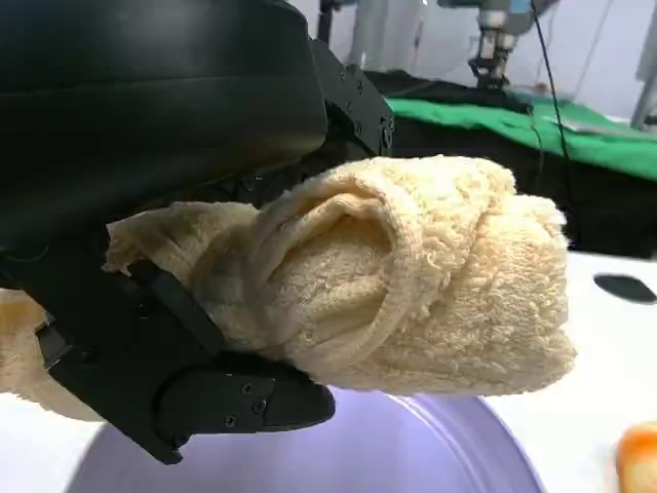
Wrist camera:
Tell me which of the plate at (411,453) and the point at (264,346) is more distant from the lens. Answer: the plate at (411,453)
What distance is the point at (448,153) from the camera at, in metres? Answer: 0.745 m
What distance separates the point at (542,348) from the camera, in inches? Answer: 3.3 in
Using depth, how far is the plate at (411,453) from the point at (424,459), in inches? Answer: 0.3 in
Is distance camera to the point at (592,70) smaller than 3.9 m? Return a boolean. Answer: true
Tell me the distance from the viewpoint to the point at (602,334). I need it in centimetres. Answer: 32.8 cm
